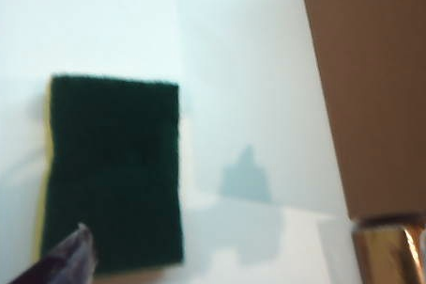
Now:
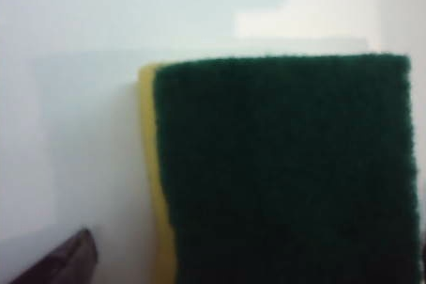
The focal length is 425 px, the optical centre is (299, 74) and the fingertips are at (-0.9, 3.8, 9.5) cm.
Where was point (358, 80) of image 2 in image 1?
[152, 93]
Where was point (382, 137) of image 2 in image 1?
[161, 117]
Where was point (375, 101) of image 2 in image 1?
[158, 100]
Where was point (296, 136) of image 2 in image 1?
[115, 111]
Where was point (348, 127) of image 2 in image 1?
[142, 110]
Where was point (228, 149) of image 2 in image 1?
[82, 112]
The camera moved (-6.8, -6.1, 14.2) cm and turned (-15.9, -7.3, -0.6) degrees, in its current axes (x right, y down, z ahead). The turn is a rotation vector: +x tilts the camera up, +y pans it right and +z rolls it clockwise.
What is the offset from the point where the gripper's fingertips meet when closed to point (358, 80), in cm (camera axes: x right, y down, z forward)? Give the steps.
Same point in image 1: (152, 93)
Lens distortion: small
Corrected for the turn = (152, 93) rotated by (15.9, 7.3, 0.6) degrees = (208, -27)
Disparity in x = 208 - 358 = -150 px
Pixels from centre = 208 - 299 = -91 px
Depth = (focal length × move right - pixels from centre × move ahead) / disparity = (425 × (-6.8) - (-91) × 14.2) / (-150) = (-2890 - (-1292.2)) / (-150) = -1597.8 / (-150) = 10.7 cm
Right of the camera = (x - centre x) × depth / focal length = (358 - 299) × 10.7 / 425 = 1.5 cm
Down from the camera = (y - centre y) × depth / focal length = (80 - 74) × 10.7 / 425 = 0.2 cm
From the fingertips = (right, down, depth) - fingertips = (1.5, 0.2, 10.7) - (-0.9, 3.8, 9.5) = (2.4, -3.6, 1.2) cm
Between the fingers? no
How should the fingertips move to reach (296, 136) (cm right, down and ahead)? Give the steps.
Same point in image 1: (115, 111)
Lens distortion: small
Corrected for the turn = (115, 111) rotated by (15.9, 7.3, 0.6) degrees = (175, -9)
Disparity in y = -9 - 136 = -145 px
Pixels from centre = -9 - 74 = -83 px
Depth = (focal length × move down - pixels from centre × move ahead) / disparity = (425 × (-6.1) - (-83) × 14.2) / (-145) = (-2592.5 - (-1178.6)) / (-145) = -1413.9 / (-145) = 9.8 cm
Right of the camera = (x - centre x) × depth / focal length = (296 - 299) × 9.8 / 425 = -0.1 cm
Down from the camera = (y - centre y) × depth / focal length = (136 - 74) × 9.8 / 425 = 1.4 cm
From the fingertips = (right, down, depth) - fingertips = (-0.1, 1.4, 9.8) - (-0.9, 3.8, 9.5) = (0.8, -2.4, 0.3) cm
Between the fingers? no
